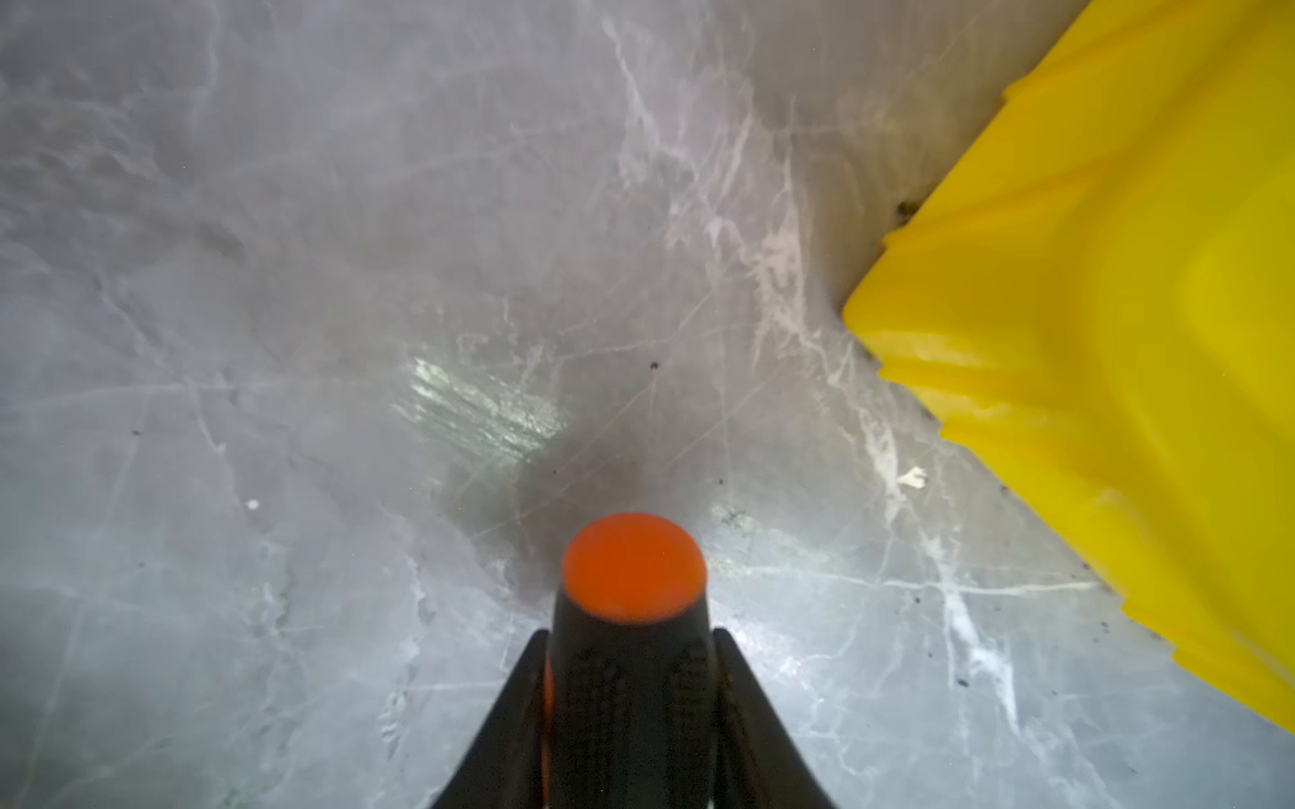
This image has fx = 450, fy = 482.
If a grasp were aimed at the exact centre of this view, on which side of the gripper would the yellow bin at pixel (1076, 301) be, left or right?
Right.
Compared with the spot now at the image centre, does the yellow bin at pixel (1076, 301) slip out of the picture earlier or later when the camera turns right?
Later.
